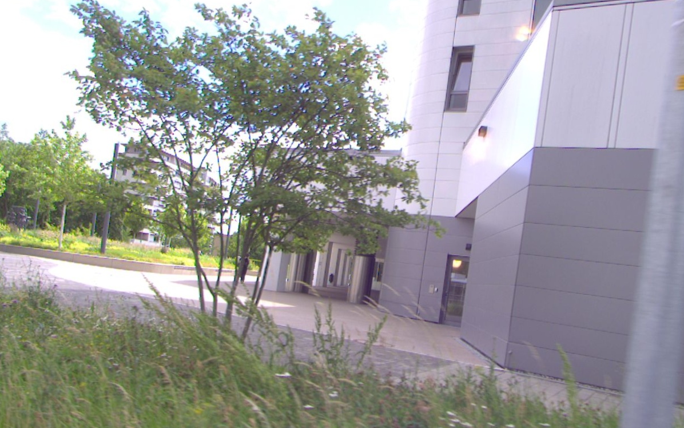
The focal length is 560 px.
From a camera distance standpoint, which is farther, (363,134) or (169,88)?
(363,134)

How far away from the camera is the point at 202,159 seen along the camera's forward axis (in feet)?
18.5

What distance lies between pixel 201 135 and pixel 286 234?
6.32 ft

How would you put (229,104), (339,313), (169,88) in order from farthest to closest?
(339,313) → (229,104) → (169,88)

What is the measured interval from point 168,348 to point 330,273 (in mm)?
48871

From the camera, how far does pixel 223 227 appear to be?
6238 millimetres

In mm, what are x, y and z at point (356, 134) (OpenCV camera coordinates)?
(155, -735, 5592)

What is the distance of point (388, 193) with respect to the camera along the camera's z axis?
4.93 meters

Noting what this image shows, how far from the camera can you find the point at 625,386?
25.3 feet

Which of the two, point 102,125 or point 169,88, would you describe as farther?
point 102,125

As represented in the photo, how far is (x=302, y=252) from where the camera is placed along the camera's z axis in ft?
23.1

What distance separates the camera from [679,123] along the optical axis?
1.69m

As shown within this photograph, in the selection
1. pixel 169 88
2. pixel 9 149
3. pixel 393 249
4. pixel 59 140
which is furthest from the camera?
pixel 9 149

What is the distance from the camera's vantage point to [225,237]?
626 cm

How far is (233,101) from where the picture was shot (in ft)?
18.5

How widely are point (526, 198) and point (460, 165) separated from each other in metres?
10.3

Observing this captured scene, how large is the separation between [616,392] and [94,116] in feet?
24.6

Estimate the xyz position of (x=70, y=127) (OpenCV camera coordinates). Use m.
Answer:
(-12.71, -3.79, 28.88)

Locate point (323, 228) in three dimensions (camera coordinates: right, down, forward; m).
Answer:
(-0.19, 0.16, 6.61)

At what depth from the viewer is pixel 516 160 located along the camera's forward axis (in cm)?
1031

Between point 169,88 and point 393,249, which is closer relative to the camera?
point 169,88

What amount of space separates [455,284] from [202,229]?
15793mm

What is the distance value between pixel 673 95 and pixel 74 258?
28.2 meters
